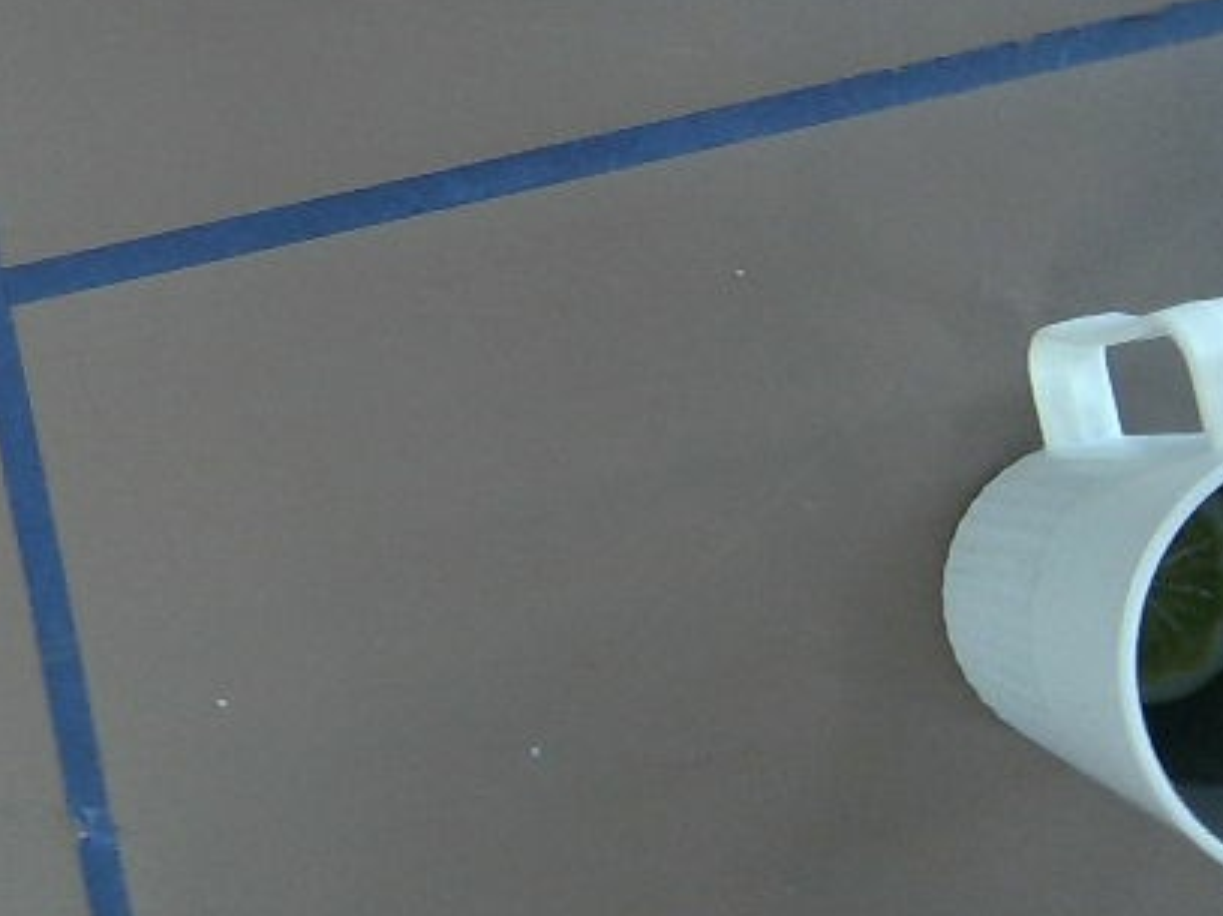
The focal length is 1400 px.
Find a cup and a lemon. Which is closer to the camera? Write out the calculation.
Cup: at (1059, 569), depth ≈ 28.9 cm
Lemon: at (1197, 608), depth ≈ 33.5 cm
Compare the depths: 28.9 < 33.5
Answer: cup
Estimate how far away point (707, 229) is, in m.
0.353
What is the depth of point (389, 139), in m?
0.354
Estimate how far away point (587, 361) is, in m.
0.352
